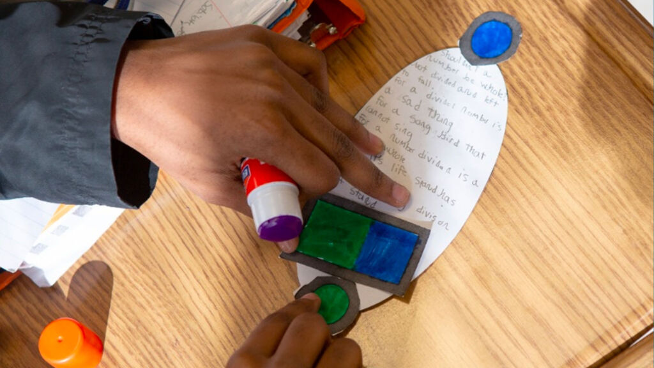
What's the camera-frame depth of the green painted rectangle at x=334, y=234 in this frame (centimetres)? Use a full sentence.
The green painted rectangle at x=334, y=234 lies at roughly 45.9 cm from the camera.
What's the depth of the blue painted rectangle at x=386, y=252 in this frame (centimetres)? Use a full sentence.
The blue painted rectangle at x=386, y=252 lies at roughly 45.2 cm from the camera.
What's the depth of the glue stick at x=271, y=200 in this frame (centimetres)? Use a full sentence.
The glue stick at x=271, y=200 lies at roughly 40.2 cm from the camera.
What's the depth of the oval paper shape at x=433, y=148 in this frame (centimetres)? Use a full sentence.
The oval paper shape at x=433, y=148 lies at roughly 46.2 cm from the camera.
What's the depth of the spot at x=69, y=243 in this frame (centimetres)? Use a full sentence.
The spot at x=69, y=243 lies at roughly 49.8 cm from the camera.
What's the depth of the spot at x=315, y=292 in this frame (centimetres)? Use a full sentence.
The spot at x=315, y=292 lies at roughly 45.8 cm from the camera.
